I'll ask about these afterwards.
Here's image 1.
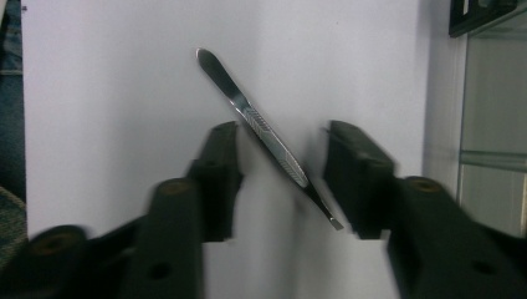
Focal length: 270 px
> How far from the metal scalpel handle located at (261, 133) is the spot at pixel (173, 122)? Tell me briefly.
Straight line: 0.036 m.
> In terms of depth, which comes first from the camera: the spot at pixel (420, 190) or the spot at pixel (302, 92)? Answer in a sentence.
I'd say the spot at pixel (420, 190).
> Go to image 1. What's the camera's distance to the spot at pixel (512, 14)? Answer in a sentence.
It's roughly 0.083 m from the lens.
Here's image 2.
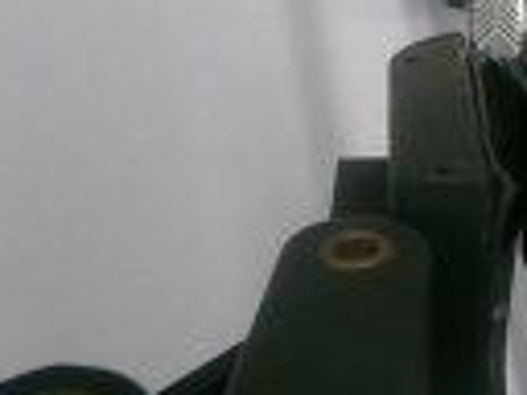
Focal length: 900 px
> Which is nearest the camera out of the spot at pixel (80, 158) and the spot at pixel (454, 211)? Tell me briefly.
Closer: the spot at pixel (454, 211)
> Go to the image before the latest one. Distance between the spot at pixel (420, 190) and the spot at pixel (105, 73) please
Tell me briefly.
roughly 0.117 m
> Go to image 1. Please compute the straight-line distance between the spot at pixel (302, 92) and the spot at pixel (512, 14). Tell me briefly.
approx 0.069 m
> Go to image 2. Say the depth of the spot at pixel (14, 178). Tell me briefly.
About 0.203 m from the camera.
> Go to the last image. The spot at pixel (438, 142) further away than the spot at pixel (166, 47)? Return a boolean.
false
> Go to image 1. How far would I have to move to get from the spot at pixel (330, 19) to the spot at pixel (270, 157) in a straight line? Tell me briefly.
Around 0.059 m.
